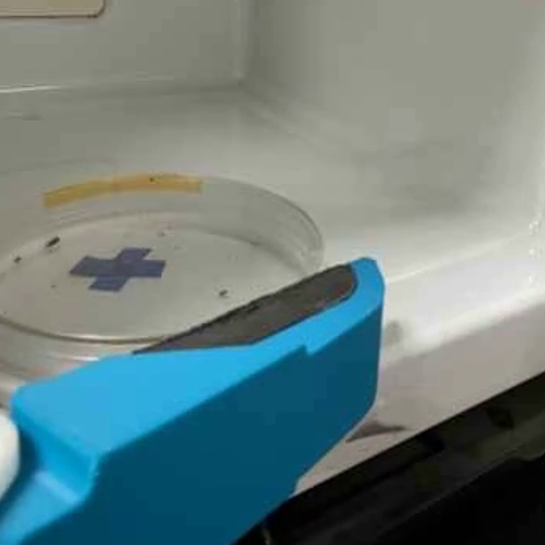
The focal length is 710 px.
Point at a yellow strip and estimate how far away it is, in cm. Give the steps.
Position in the image: (140, 182)
Edges: (44, 195), (201, 179)
Size in the image = √((201 − 44)² + (195 − 179)²) = 158 px
Actual size ≈ 4.8 cm
Distance from the camera = focal length × actual size ÷ size in the image = 710 × 4.8 ÷ 158 = 21.6 cm
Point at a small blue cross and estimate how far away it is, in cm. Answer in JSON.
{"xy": [113, 271], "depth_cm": 20.5}
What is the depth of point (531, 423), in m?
0.230
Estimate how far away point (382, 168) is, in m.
0.309
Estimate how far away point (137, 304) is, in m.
0.192
